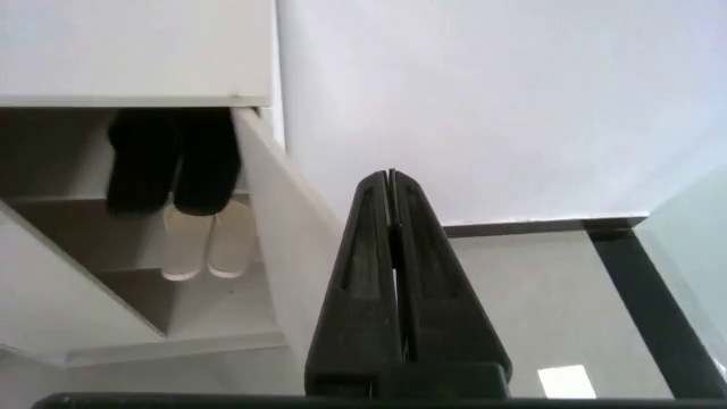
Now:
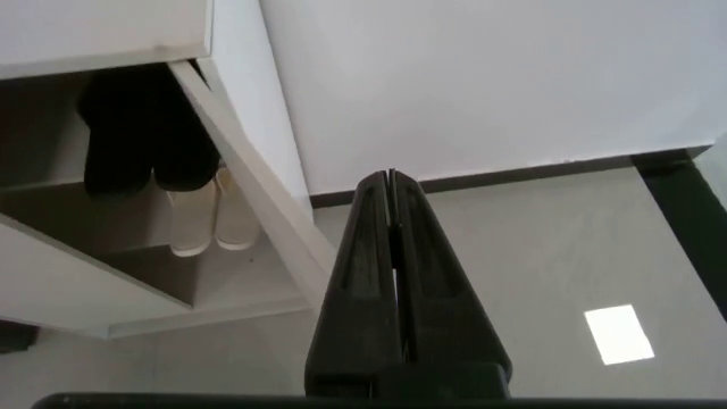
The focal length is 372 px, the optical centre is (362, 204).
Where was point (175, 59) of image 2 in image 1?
[244, 106]
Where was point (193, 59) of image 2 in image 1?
[257, 107]
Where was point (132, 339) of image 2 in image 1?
[92, 368]
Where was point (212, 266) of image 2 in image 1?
[192, 295]
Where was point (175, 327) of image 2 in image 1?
[140, 358]
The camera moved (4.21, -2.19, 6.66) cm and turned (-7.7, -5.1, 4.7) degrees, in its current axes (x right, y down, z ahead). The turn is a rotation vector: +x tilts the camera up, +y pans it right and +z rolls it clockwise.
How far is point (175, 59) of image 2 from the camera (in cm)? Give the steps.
Same point in image 1: (244, 106)
Lens distortion: small
Corrected for the turn = (244, 106) rotated by (7.7, 5.1, -4.7) degrees = (265, 63)
Disparity in x = 265 − 175 = 90 px
Pixels from centre = 265 − 362 = -97 px
Depth = (focal length × move right − pixels from centre × move ahead) / disparity = (372 × 4.21 − (-97) × 6.66) / 90 = (1566.12 − (-646.02)) / 90 = 2212.14 / 90 = 24.6 cm
